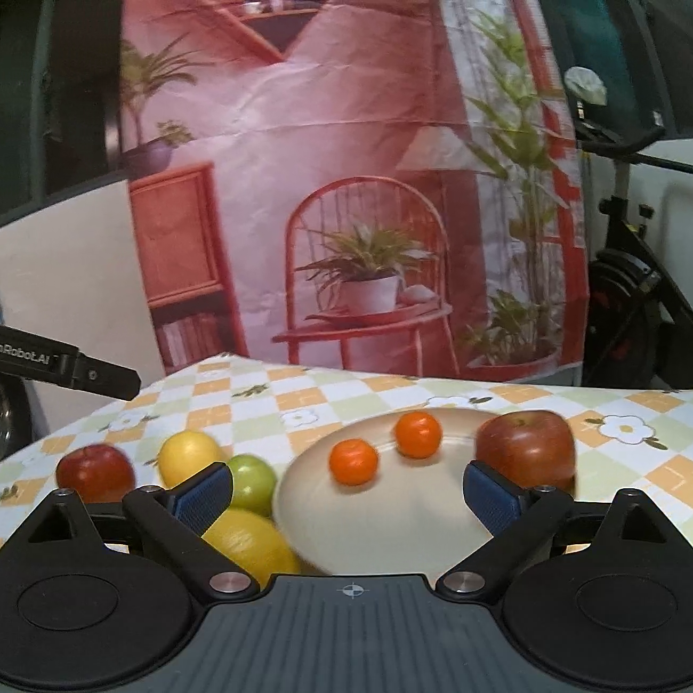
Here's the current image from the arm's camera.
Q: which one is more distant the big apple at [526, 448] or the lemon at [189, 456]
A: The lemon.
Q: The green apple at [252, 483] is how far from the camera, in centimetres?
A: 24.9 centimetres.
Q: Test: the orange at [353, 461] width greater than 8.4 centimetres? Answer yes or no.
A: No.
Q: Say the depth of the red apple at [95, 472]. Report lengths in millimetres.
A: 251 millimetres.
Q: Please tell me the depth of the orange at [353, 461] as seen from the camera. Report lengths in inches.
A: 10.9 inches.
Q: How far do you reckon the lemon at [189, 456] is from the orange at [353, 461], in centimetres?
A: 11.9 centimetres.
